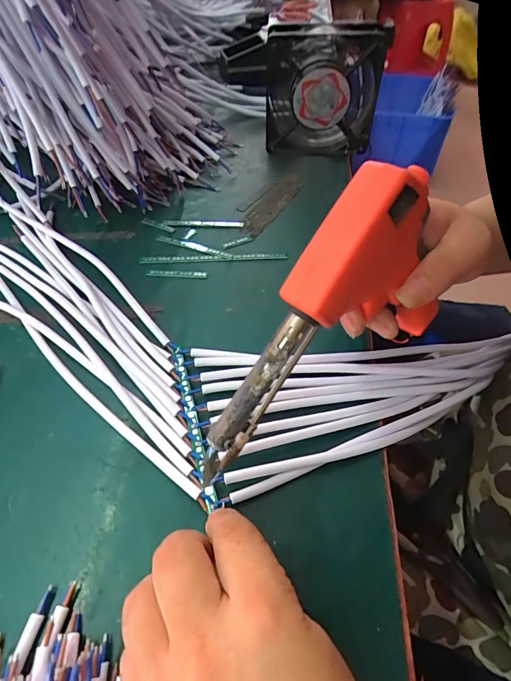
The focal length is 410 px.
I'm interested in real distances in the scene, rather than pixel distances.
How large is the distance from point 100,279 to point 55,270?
46mm

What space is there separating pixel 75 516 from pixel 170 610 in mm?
108

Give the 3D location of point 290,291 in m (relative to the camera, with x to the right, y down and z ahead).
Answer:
(0.017, -0.024, 0.199)

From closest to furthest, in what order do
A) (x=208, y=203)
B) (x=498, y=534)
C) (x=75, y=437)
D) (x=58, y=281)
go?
1. (x=75, y=437)
2. (x=498, y=534)
3. (x=58, y=281)
4. (x=208, y=203)

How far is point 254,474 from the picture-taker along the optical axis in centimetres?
24.1

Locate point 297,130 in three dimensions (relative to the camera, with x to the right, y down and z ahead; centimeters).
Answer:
(5.0, -24.8, 47.9)

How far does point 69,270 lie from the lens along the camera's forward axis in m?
0.36

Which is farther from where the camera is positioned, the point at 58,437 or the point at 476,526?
the point at 476,526

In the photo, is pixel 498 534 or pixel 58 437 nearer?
pixel 58 437

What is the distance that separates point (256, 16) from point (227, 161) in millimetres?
448

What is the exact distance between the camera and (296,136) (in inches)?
18.98

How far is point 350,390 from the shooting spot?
0.919 feet

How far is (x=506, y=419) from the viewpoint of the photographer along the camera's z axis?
1.039ft

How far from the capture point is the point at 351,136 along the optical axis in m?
0.48

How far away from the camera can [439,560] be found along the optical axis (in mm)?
359

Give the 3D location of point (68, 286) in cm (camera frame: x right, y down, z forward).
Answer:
(-15.9, -4.6, 34.6)

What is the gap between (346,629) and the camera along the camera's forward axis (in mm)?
203

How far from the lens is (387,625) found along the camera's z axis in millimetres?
204

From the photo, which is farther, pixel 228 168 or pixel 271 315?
pixel 228 168

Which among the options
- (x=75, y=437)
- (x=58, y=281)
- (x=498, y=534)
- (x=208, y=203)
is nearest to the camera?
(x=75, y=437)

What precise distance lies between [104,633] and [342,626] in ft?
0.39

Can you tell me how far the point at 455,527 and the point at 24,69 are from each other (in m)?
0.53

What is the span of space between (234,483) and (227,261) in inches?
8.13
